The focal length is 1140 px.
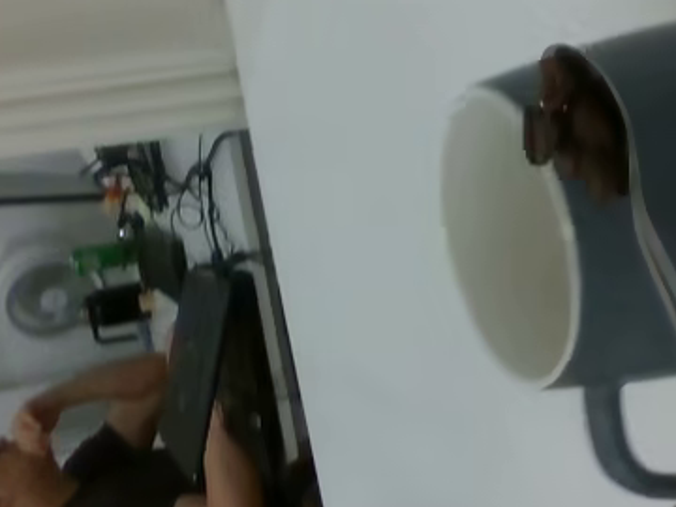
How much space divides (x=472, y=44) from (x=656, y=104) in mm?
233

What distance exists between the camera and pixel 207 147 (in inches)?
59.36

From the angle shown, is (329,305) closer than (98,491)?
Yes

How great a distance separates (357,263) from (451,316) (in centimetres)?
14.4

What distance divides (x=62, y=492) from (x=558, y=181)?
2108 mm

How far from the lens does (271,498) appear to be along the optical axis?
77.08 inches

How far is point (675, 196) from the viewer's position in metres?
0.263

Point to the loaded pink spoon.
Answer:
(646, 252)

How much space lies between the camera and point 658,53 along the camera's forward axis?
0.285 meters

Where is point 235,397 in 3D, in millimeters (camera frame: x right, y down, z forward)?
(-135, 190, 1501)

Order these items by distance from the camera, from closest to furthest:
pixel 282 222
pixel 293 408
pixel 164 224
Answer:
pixel 282 222 < pixel 293 408 < pixel 164 224

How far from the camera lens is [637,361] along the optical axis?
0.909 feet

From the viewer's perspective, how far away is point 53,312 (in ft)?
10.140

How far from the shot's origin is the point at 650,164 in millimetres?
264

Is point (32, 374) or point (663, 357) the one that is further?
point (32, 374)

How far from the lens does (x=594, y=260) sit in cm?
25.7

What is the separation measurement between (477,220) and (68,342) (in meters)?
2.931

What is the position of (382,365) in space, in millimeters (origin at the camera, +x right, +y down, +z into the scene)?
(27, 70, 707)
